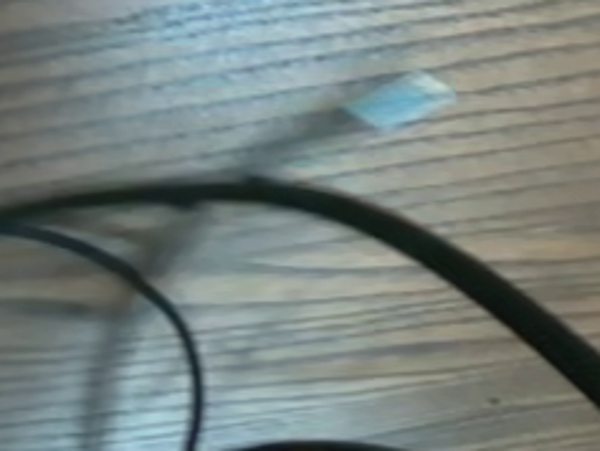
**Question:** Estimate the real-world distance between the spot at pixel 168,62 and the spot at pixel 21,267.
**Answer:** Around 7.6 cm, point to point.

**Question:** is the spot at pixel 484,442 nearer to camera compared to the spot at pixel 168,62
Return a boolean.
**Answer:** False

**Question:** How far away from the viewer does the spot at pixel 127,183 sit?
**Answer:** Roughly 26.9 cm.

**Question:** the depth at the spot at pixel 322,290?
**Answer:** 28.9 cm from the camera.

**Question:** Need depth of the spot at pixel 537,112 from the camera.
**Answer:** I'd estimate 29.2 cm.

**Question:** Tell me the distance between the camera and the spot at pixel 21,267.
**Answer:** It's about 26.8 cm away.

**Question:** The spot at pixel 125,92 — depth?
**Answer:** About 26.4 cm.

